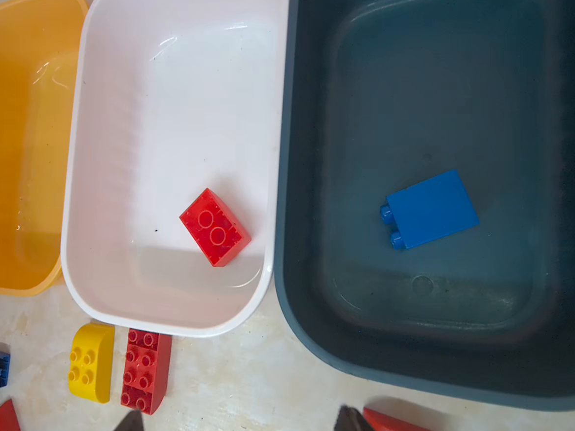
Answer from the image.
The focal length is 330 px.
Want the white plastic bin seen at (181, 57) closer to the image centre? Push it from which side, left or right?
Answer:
left
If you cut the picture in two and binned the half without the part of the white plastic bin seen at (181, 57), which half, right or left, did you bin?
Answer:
right
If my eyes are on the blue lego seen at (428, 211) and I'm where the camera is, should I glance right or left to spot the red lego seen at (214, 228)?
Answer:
left
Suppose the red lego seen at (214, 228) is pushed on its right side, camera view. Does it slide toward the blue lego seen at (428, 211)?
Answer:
no
